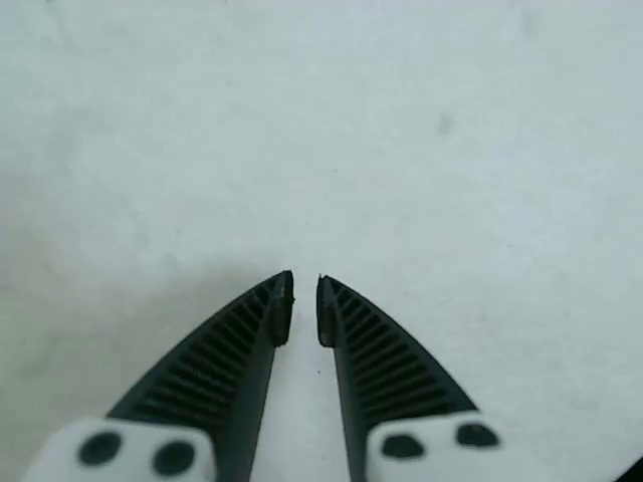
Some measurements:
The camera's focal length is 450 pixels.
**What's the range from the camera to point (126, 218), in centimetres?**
16.9

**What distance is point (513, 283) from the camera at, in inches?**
7.2

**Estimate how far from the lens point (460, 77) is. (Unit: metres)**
0.178

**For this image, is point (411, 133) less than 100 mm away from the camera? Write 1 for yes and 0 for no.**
0

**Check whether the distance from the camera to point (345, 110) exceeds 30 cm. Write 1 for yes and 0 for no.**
0

